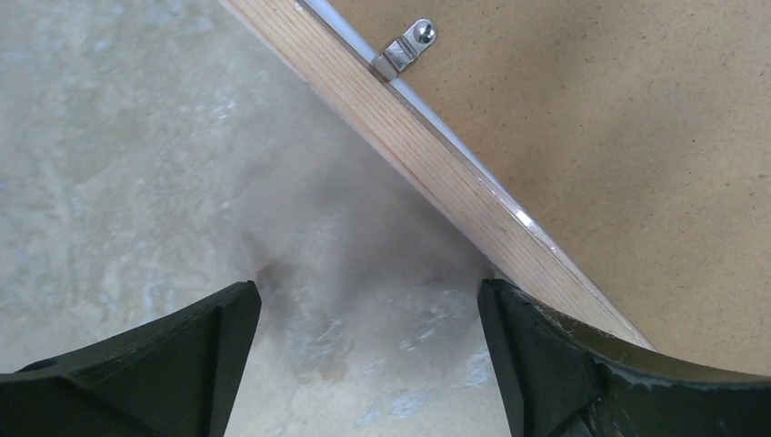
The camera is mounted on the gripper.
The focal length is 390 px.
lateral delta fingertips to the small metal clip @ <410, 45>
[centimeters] right 1.4cm
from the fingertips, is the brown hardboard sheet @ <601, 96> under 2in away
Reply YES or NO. NO
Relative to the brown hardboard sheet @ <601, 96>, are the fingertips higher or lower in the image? lower
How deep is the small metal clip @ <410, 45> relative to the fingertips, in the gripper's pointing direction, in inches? 1.6in
